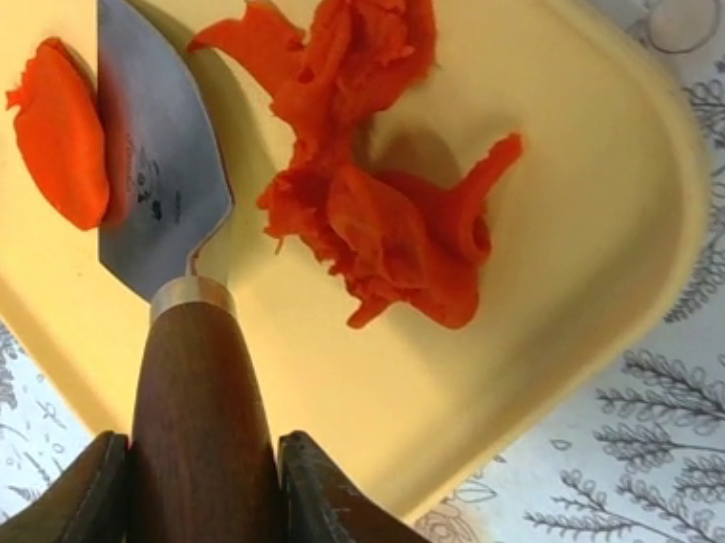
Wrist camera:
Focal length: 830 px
Input: For this image, determine the depth of the spot at [0, 494].
Output: 41.5 cm
Input: In this picture, how far from the camera is the spot at [678, 136]?
Output: 16.0 cm
Input: Find the distance between the spot at [245, 67] and the camera.
Output: 20.7 cm
